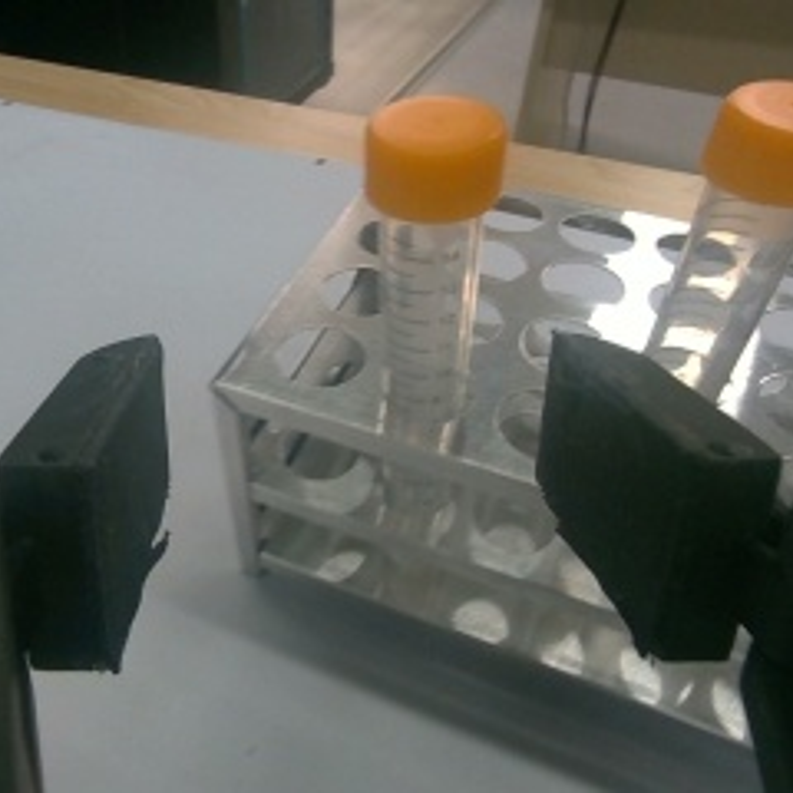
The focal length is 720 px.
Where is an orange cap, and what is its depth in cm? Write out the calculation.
Location: (437, 137)
Endpoints: (366, 155), (502, 163)
Size in pixels = √((502 − 366)² + (163 − 155)²) = 136 px
Actual size ≈ 1.9 cm
Distance from the camera = focal length × actual size ÷ size in pixels = 720 × 1.9 ÷ 136 = 10.1 cm
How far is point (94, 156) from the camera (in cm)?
37.1
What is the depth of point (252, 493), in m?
0.17
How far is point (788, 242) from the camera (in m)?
0.11
